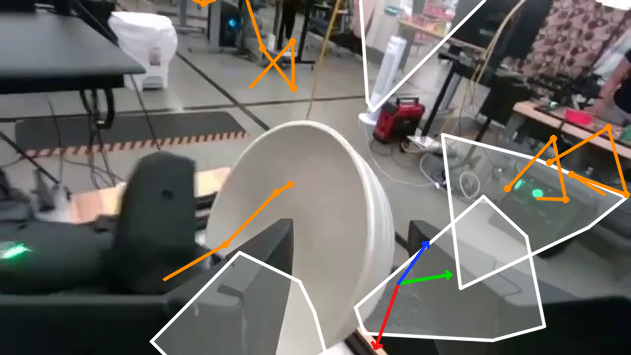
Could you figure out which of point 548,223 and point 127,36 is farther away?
point 127,36
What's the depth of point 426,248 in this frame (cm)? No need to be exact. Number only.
9
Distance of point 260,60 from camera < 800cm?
yep
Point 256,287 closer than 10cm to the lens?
yep
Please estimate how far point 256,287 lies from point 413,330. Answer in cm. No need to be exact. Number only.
94
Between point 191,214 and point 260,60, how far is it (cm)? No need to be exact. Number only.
435
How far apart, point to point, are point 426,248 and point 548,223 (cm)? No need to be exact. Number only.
232
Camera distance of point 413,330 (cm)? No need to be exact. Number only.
88
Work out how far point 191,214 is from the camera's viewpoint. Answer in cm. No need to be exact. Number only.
18
